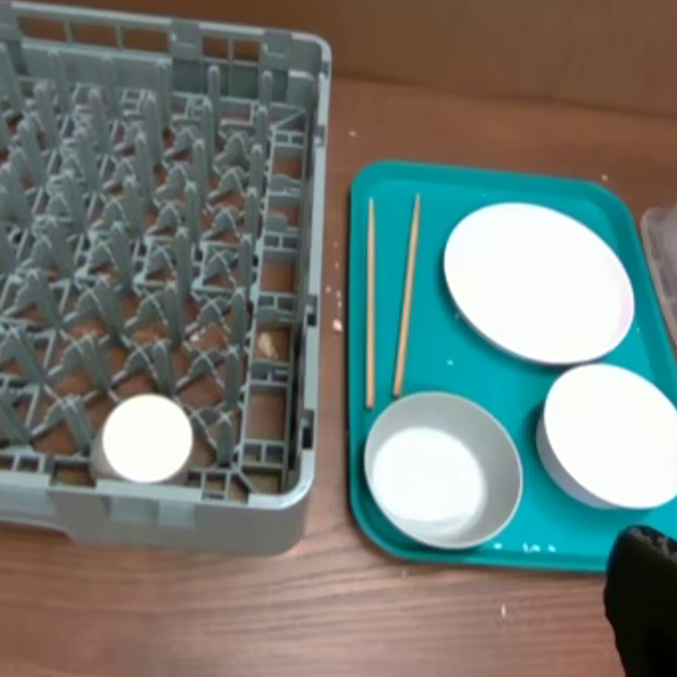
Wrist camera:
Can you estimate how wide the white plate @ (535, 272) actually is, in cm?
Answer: Approximately 18.6 centimeters.
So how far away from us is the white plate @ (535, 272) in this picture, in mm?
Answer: Approximately 641 millimeters.
